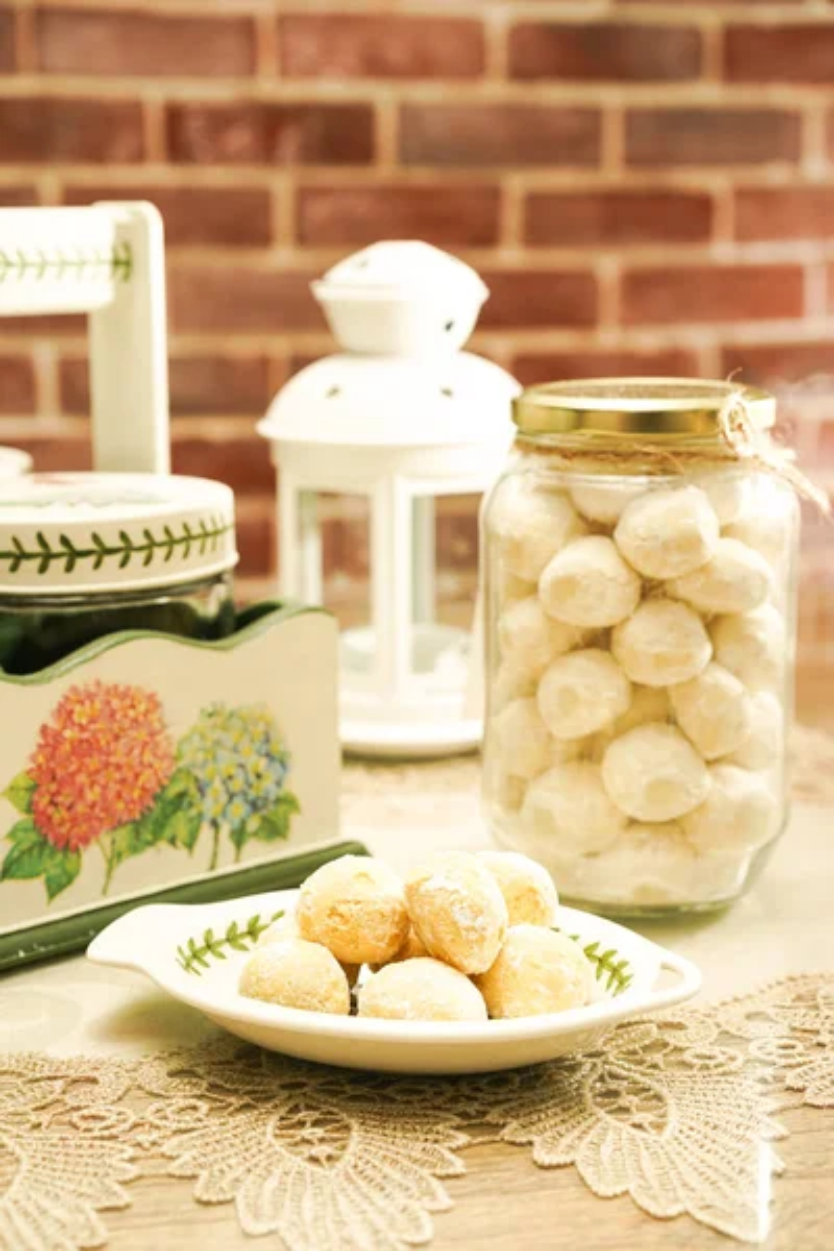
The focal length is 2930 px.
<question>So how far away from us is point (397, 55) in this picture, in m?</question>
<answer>Its depth is about 1.497 m.</answer>
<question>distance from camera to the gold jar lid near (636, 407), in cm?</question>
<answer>Depth: 98.5 cm.</answer>
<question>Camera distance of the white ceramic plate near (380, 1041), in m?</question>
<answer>Approximately 0.865 m.</answer>
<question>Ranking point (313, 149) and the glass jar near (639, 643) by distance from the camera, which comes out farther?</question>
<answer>It would be point (313, 149).</answer>
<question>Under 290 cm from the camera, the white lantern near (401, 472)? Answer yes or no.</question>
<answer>yes</answer>
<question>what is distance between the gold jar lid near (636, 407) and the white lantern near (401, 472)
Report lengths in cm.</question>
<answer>approx 24.6 cm</answer>
